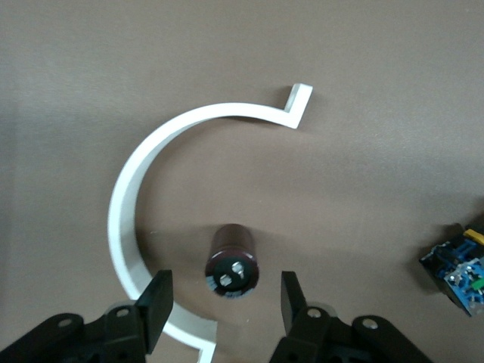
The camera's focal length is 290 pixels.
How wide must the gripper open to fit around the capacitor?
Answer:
roughly 2.7 cm
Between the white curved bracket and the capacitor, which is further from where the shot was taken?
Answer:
the white curved bracket
